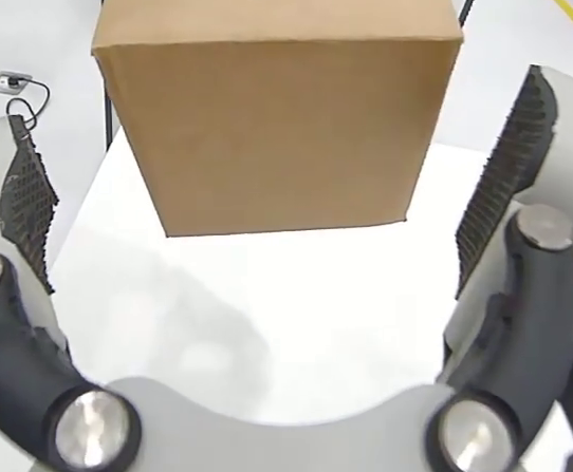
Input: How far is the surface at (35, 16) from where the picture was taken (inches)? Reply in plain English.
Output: Seen from the camera, the surface at (35, 16) lies at a depth of 73.2 in.
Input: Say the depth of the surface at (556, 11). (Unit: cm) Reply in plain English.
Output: The distance between the lens and the surface at (556, 11) is 283.3 cm.
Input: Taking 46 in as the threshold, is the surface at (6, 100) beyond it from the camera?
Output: Yes
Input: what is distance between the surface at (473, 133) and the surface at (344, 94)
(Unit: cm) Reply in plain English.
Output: The surface at (344, 94) lies at a distance from the surface at (473, 133) of about 193.1 cm.
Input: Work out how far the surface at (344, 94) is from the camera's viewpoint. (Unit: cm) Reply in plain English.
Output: From the lens, the surface at (344, 94) is about 12.7 cm away.
